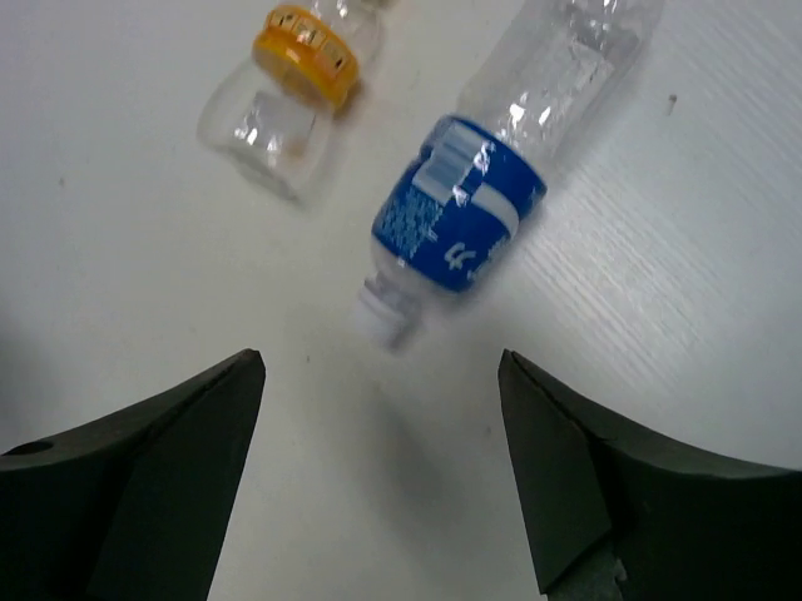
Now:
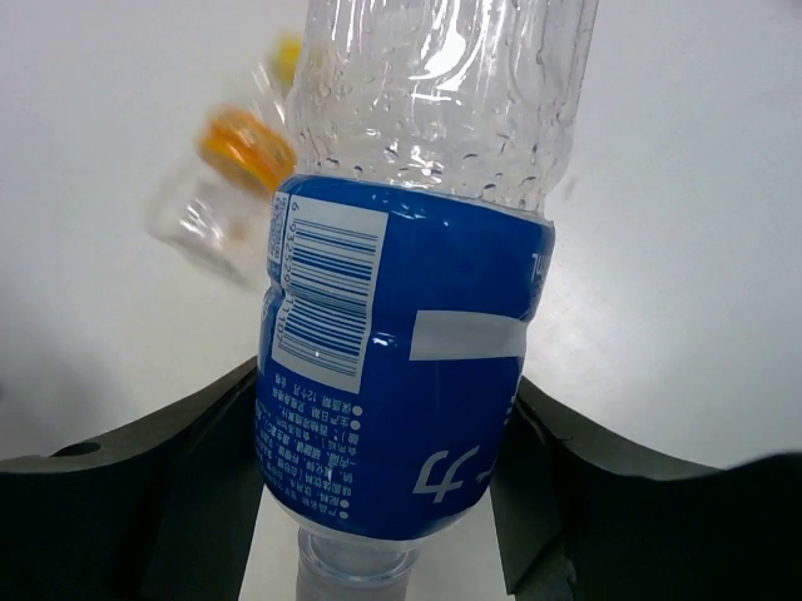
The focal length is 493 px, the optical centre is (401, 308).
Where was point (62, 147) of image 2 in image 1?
[120, 49]
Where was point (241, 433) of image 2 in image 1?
on the gripper
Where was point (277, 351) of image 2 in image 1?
moved
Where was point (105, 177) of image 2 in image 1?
[162, 82]
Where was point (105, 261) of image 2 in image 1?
[160, 173]
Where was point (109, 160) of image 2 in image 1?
[165, 65]
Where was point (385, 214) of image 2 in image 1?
moved
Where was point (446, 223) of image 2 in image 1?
moved
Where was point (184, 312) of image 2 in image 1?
[236, 230]
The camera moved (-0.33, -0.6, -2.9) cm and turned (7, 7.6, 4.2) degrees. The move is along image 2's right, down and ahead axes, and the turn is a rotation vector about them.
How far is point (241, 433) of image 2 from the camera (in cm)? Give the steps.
Same point in image 1: it moves with the camera, so can't triangulate
Depth by eye ≈ 11.0 cm
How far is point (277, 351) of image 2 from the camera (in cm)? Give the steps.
Same point in image 1: it moved, so can't triangulate
Depth by eye ≈ 9.5 cm
